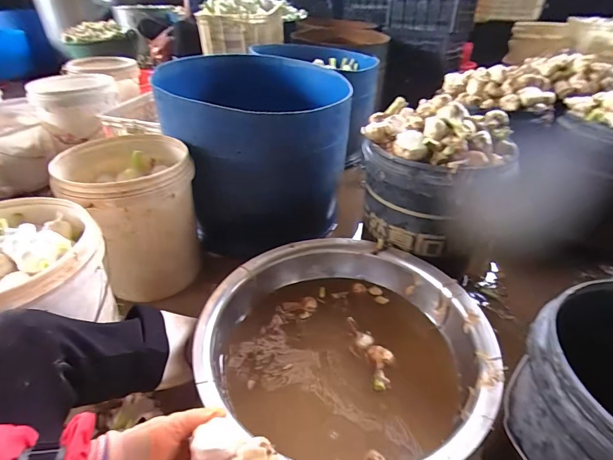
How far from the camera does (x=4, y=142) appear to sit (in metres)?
1.43

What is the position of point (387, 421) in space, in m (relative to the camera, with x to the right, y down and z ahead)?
(0.154, 0.366, 0.697)

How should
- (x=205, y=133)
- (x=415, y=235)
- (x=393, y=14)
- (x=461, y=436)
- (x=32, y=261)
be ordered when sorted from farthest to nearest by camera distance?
(x=393, y=14) → (x=205, y=133) → (x=415, y=235) → (x=32, y=261) → (x=461, y=436)

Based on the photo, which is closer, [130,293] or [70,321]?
[70,321]

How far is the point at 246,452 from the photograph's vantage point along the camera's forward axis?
368 millimetres

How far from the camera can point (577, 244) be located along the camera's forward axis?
1167 mm

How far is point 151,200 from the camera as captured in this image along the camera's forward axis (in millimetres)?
849

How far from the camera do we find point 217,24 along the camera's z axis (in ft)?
6.04

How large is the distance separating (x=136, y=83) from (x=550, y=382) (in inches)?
82.34

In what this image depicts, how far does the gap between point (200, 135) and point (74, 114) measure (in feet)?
2.59

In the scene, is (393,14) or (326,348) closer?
(326,348)

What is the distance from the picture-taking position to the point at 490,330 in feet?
2.39

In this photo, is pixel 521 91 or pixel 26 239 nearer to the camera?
pixel 26 239

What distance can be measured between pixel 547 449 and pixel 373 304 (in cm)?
47.7

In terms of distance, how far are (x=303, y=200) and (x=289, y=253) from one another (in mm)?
316

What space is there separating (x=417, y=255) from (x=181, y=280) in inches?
25.96

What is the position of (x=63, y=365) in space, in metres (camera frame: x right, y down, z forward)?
(-0.336, 0.188, 0.505)

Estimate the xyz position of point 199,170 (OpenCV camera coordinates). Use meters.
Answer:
(-0.315, -0.176, 1.075)

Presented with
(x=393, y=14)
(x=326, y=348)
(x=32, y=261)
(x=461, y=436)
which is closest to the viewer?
(x=461, y=436)

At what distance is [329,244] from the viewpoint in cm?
96.3

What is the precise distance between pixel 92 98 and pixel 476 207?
4.819 ft

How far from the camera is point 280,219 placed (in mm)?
1262

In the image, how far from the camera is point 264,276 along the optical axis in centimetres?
95.0
